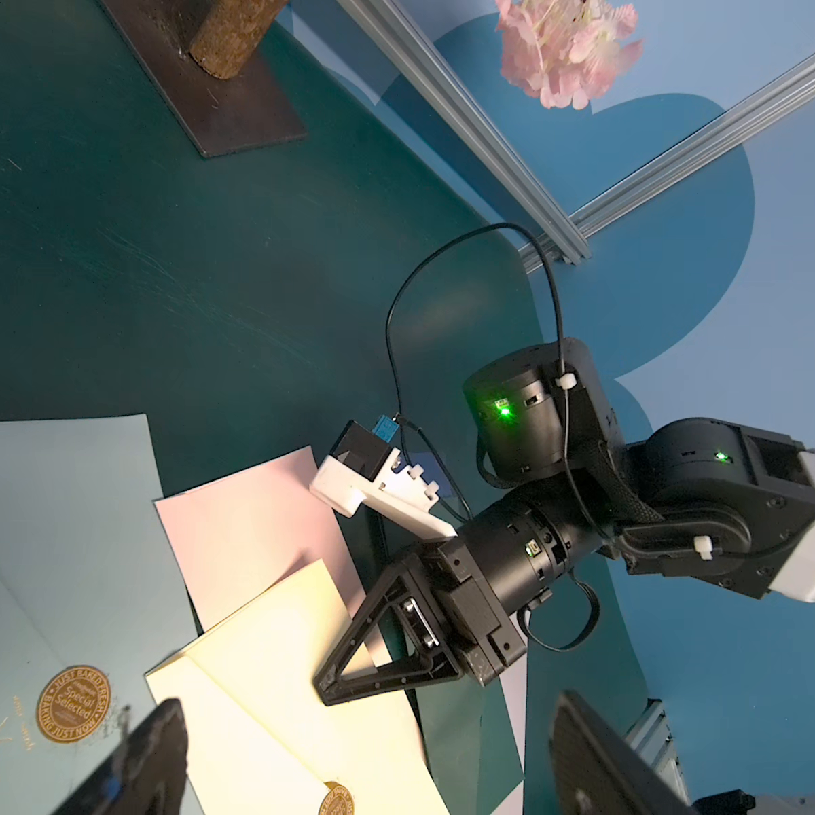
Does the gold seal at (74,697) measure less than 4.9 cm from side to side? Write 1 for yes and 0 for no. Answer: 1
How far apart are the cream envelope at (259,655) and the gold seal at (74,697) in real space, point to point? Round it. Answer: The distance is about 8 cm.
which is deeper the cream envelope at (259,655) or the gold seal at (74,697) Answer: The cream envelope, by depth.
